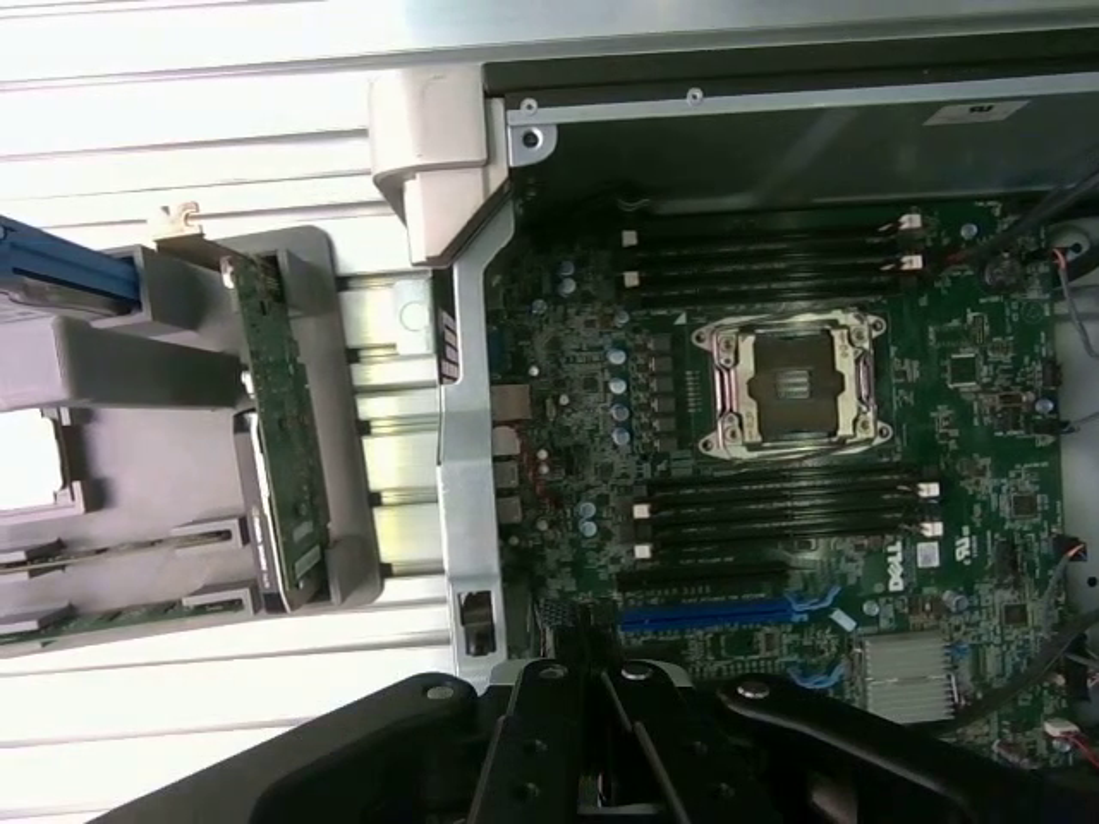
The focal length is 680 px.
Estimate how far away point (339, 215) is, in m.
0.367
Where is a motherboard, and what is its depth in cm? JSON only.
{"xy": [777, 428], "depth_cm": 35.0}
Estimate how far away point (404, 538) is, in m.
0.371
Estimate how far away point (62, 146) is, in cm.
36.6
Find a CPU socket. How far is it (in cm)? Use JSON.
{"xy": [792, 373], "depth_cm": 35.0}
